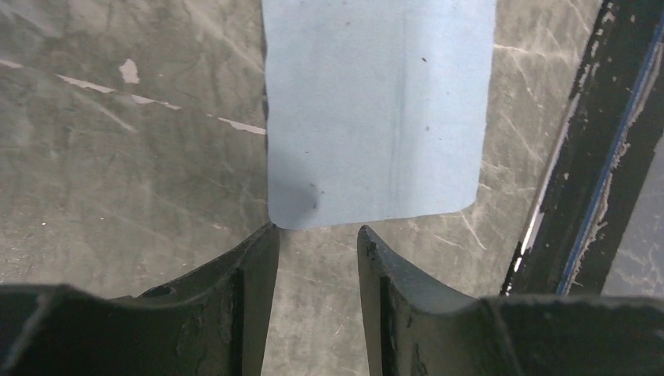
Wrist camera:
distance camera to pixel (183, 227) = 153 millimetres
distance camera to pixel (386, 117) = 180 millimetres
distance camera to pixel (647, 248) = 312 millimetres
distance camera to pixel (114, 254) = 144 millimetres
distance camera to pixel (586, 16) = 221 millimetres
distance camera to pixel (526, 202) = 239 millimetres
